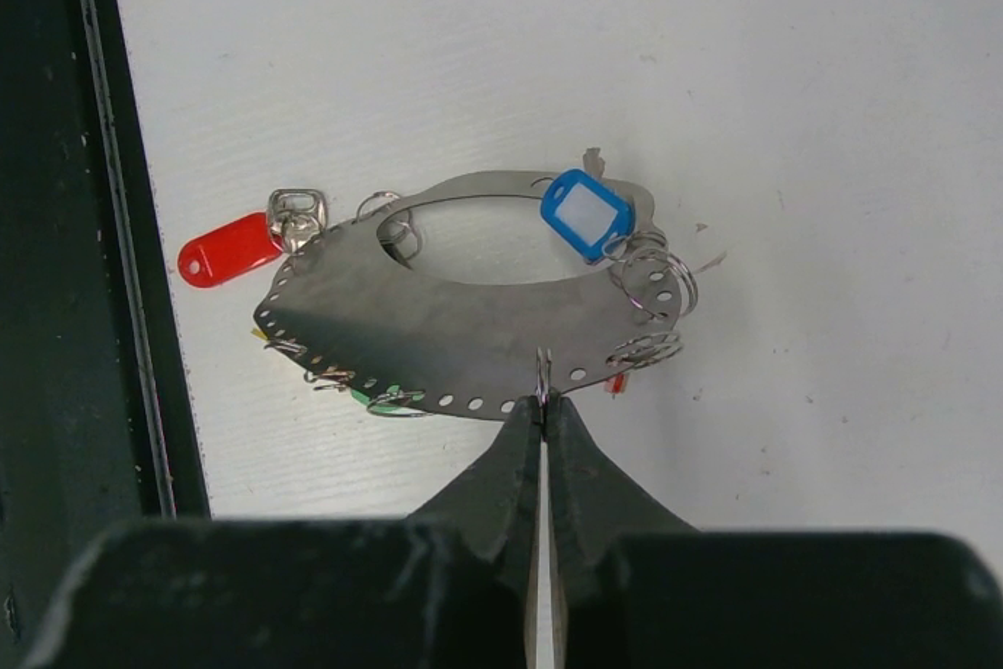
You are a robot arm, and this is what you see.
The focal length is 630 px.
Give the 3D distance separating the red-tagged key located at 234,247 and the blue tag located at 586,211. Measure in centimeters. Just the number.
15.7
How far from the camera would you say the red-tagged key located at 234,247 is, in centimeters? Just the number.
27.4
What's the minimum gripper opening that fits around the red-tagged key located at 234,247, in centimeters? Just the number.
2.2
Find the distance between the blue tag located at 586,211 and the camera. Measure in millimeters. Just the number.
233
